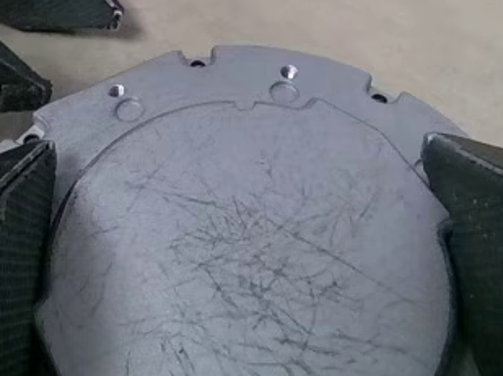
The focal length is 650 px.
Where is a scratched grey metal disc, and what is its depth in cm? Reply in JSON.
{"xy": [246, 314], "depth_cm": 8.4}
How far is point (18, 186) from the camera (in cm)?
8.4
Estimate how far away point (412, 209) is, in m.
0.094
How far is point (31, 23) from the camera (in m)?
0.159
